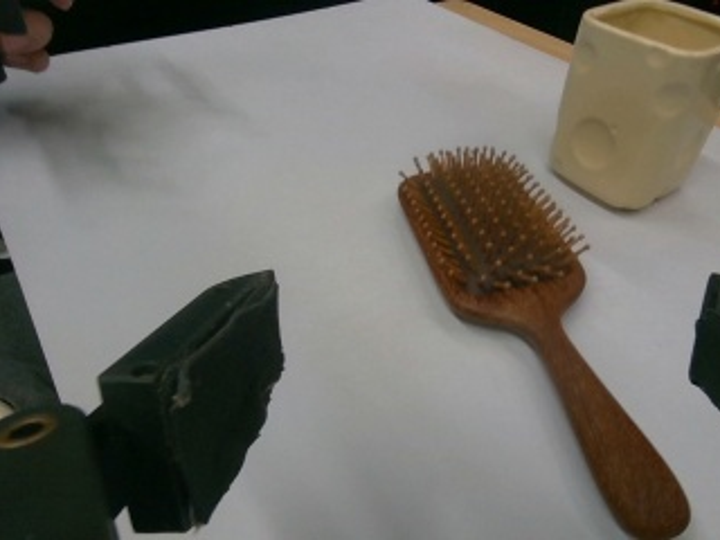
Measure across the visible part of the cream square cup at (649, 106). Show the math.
True size ≈ 9.7 cm
Endpoints: (566, 78), (711, 127)
Size in the image = √((711 − 566)² + (127 − 78)²) = 153 px
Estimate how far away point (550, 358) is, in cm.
22.8
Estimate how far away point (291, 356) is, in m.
0.237
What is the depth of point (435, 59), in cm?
50.1
